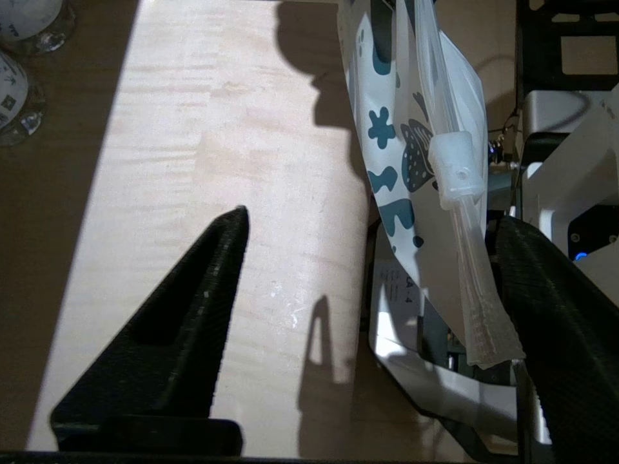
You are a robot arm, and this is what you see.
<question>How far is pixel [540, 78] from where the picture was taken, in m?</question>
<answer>0.449 metres</answer>
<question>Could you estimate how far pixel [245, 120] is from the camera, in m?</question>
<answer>0.327 metres</answer>
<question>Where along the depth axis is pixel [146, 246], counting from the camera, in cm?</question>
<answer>31.1 centimetres</answer>
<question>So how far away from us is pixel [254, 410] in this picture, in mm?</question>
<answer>274 millimetres</answer>
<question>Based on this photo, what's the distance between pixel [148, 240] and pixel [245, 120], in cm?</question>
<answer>11.5 centimetres</answer>
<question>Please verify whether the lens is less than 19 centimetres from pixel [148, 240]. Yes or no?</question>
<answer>No</answer>
